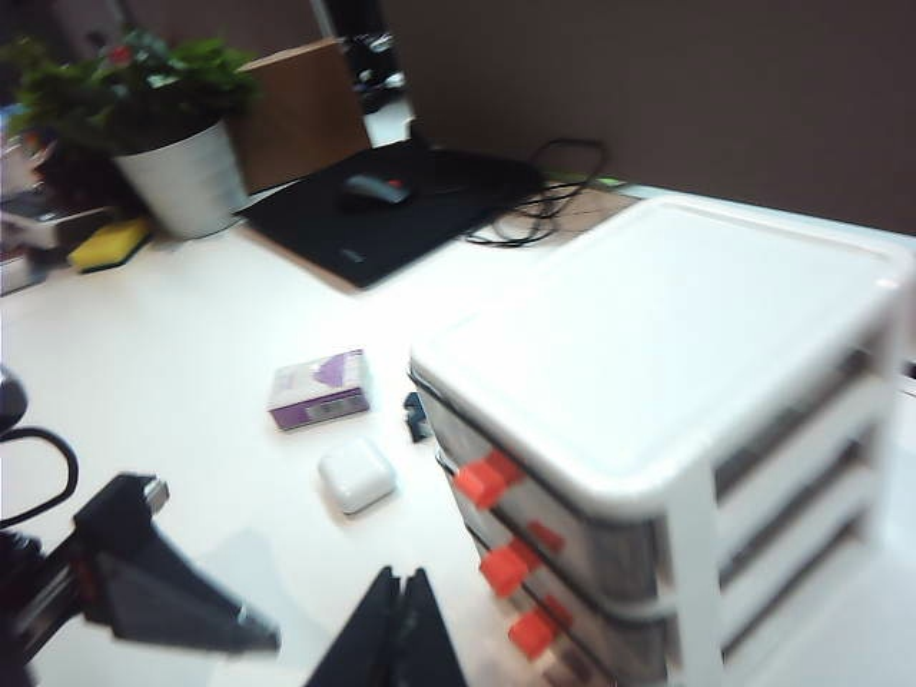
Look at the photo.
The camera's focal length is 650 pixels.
**Is the plant pot small enough across to fit a 0.09 m opening?**
no

**For my depth test, please say which of the potted plant and the purple-and-white box is the farther object. Answer in a sentence.**
Of the potted plant and the purple-and-white box, the one farther from the camera is the potted plant.

**What is the length of the purple-and-white box at its widest or tallest, whichever is longer? Answer in a sentence.**
The physical length of the purple-and-white box comes to roughly 0.075 m.

**For this image, determine the depth of the plant pot. Answer in a sentence.**
The distance between the lens and the plant pot is 0.902 m.

**Find the distance between the mouse seen at column 364, row 192 and the camera. Answer in a sentence.**
The estimated depth of the mouse seen at column 364, row 192 from the camera is 0.821 m.

